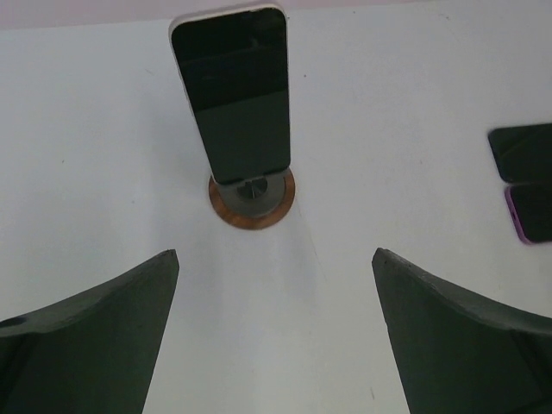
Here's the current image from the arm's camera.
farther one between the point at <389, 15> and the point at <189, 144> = point at <389, 15>
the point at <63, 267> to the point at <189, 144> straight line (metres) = 0.183
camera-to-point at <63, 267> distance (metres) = 0.340
